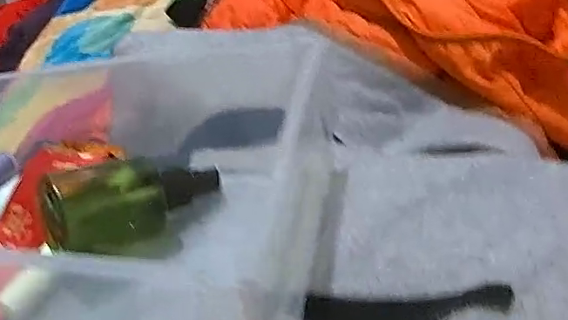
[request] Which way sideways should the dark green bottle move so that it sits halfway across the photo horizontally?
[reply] right
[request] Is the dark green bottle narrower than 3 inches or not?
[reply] yes
